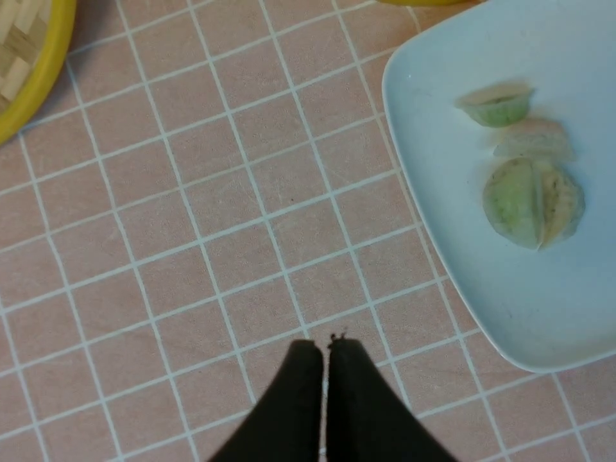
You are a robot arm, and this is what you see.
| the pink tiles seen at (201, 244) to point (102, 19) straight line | 175 millimeters |
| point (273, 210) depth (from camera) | 395 millimeters |
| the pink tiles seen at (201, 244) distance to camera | 395 millimeters |
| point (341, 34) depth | 404 millimeters |
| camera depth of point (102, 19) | 415 millimeters |
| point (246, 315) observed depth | 389 millimeters |
